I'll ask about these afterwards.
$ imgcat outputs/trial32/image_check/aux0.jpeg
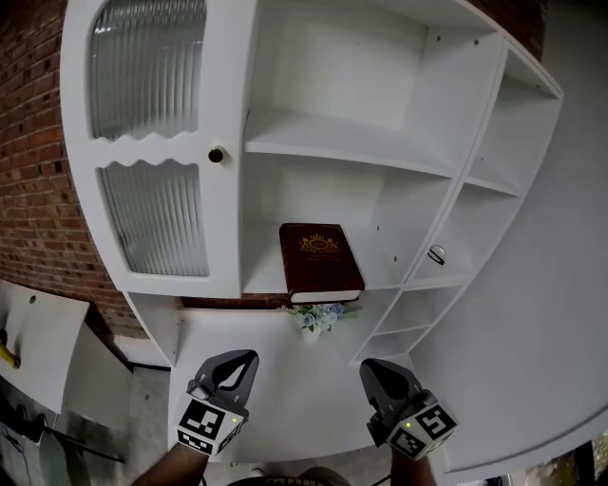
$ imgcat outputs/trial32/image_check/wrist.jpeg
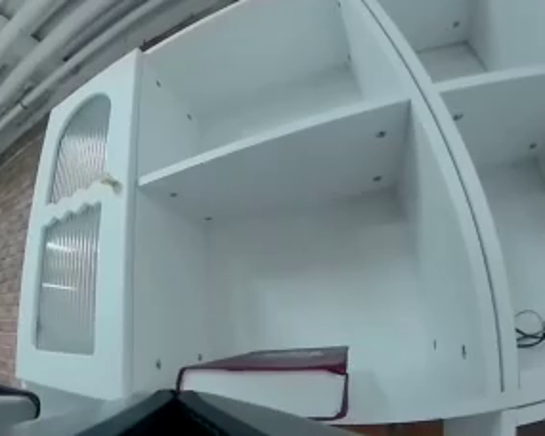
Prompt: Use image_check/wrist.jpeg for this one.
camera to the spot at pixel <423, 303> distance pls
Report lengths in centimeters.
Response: 45.2cm

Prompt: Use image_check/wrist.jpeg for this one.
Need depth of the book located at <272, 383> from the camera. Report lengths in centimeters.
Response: 23.0cm

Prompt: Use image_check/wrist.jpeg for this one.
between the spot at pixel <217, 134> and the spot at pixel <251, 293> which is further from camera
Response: the spot at pixel <217, 134>

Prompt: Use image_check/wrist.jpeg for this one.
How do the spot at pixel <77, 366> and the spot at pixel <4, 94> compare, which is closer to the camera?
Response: the spot at pixel <77, 366>

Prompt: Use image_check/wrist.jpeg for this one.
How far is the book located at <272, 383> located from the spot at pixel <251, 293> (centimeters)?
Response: 32.0cm

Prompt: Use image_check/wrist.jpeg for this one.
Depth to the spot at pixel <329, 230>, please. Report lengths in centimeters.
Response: 54.7cm

